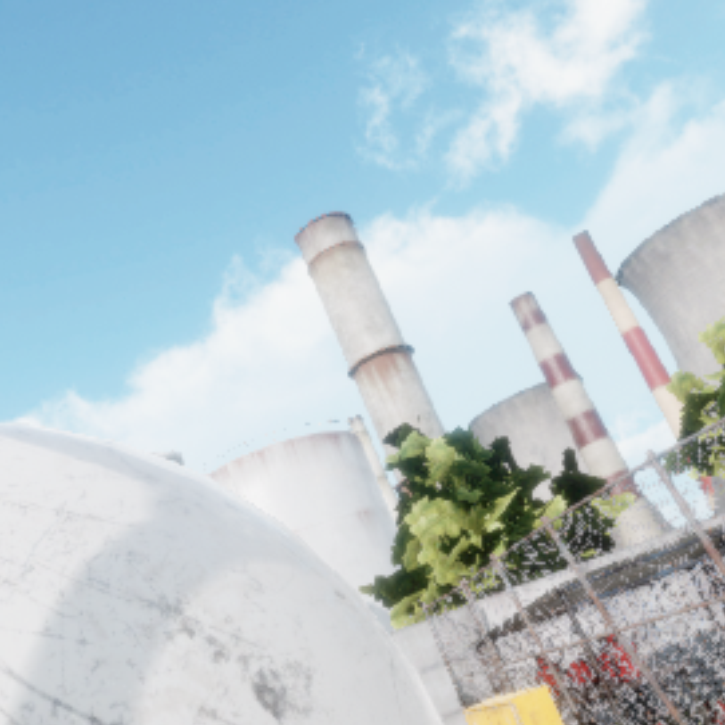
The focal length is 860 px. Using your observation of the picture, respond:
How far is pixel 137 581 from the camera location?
2.00 meters

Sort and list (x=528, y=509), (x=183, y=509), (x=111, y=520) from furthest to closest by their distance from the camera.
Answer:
1. (x=528, y=509)
2. (x=183, y=509)
3. (x=111, y=520)

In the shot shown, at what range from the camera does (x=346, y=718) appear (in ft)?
6.86

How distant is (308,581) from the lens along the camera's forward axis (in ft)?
8.12

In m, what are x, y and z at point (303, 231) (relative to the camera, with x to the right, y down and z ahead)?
(-5.79, -11.42, 78.45)

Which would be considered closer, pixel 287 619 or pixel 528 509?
pixel 287 619

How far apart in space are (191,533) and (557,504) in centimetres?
1949

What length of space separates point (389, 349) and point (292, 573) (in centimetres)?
7074

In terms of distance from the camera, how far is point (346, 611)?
2.50 m

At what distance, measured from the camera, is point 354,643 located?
2378 millimetres

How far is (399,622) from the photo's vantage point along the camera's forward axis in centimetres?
2068

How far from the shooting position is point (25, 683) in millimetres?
1663

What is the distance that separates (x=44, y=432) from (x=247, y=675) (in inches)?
45.1

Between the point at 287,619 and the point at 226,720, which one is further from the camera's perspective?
the point at 287,619

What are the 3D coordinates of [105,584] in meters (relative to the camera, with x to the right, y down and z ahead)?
(-0.61, 0.53, 1.94)

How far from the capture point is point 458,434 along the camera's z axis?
2275 cm

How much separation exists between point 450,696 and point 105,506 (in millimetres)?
16682

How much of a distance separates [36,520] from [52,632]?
14.1 inches

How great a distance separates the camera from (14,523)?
2010 millimetres

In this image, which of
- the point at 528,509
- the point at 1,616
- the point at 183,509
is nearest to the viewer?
the point at 1,616

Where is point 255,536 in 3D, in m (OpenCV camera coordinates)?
(-0.33, 0.53, 2.49)

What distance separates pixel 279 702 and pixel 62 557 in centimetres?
62

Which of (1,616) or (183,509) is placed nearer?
(1,616)
